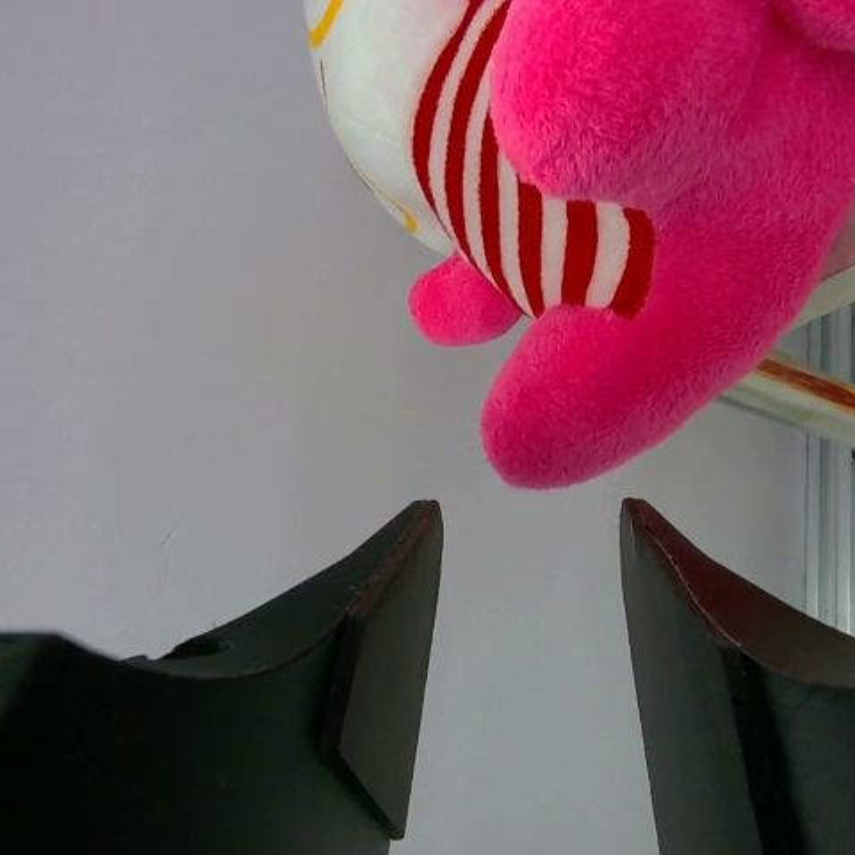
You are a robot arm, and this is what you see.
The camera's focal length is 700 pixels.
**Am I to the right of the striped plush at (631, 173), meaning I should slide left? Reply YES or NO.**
NO

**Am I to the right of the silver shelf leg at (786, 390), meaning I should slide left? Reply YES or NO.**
NO

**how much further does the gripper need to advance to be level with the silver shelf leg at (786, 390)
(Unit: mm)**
89 mm

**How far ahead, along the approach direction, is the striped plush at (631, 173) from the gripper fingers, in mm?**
10 mm

